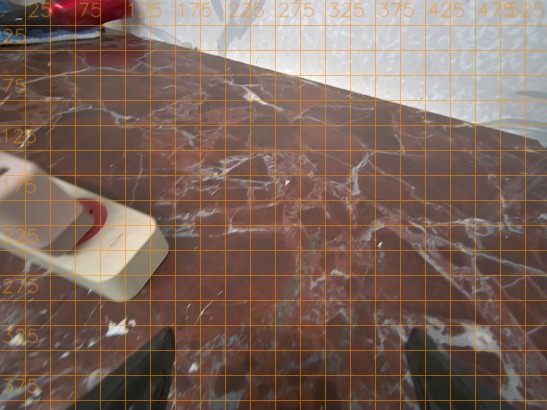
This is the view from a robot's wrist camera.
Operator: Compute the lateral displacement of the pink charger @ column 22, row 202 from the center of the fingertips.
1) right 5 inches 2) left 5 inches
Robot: 2
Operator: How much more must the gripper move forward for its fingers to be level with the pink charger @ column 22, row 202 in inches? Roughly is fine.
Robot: 1 inch
